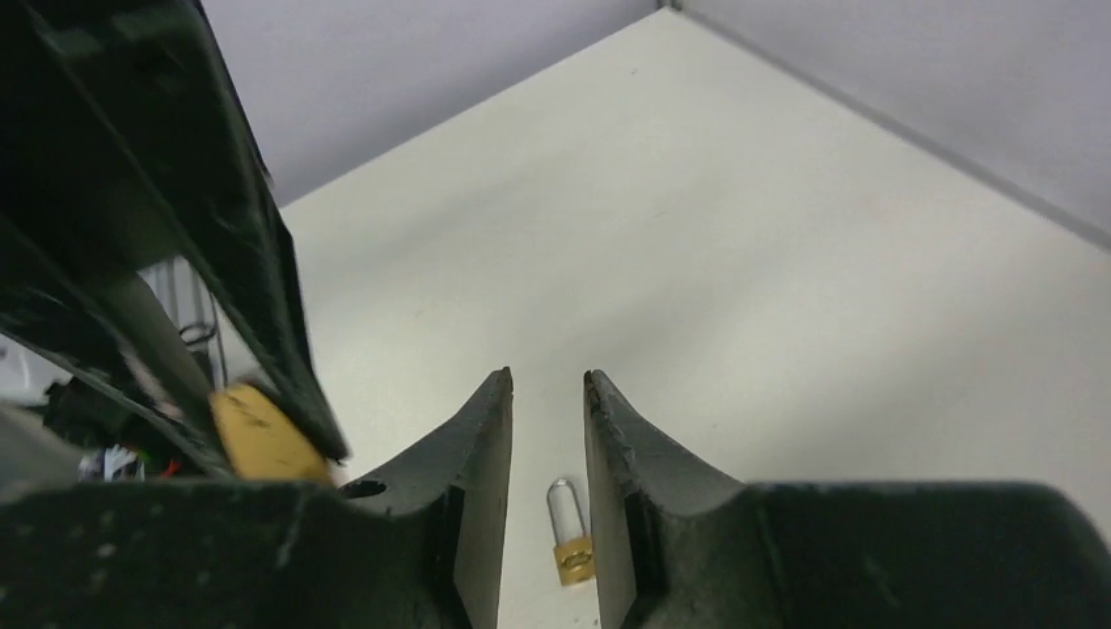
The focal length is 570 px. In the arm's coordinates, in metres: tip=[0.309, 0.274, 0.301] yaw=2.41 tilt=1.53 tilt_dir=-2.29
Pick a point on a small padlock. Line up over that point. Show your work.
Small padlock: pixel (573, 549)
Spot straight below the gripper: (639, 598)
Offset right in the image ≈ -0.042 m
Offset up in the image ≈ 0.031 m
Image right, in the arm's axes = (cos(yaw), sin(yaw)) = (cos(2.41), sin(2.41)) = (-0.744, 0.668)
Image up, in the arm's axes = (-sin(yaw), cos(yaw)) = (-0.668, -0.744)
Move = offset right · image right + offset up · image up = -0.042 · (-0.744, 0.668) + 0.031 · (-0.668, -0.744) = (0.011, -0.051) m
Goal = tip + move = (0.309, 0.274) + (0.011, -0.051) = (0.320, 0.223) m
Distance to move = √(0.011² + (-0.051)²) = 0.052 m
Lined up before moving (within 0.02 m)? 0.052 ≥ 0.02, so no
